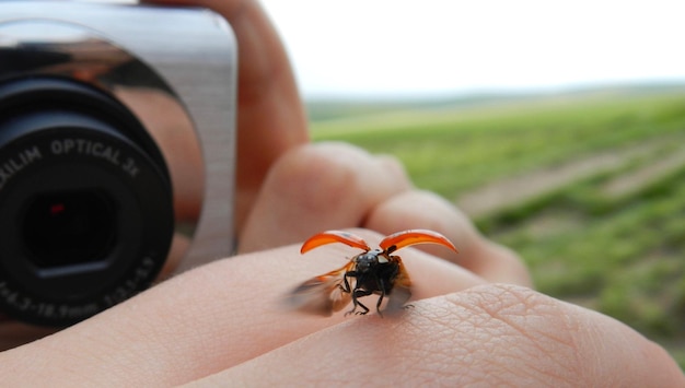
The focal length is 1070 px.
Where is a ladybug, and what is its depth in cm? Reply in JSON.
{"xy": [362, 273], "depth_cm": 9.4}
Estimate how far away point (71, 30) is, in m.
0.135
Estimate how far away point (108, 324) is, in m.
0.101
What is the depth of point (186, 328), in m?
0.099
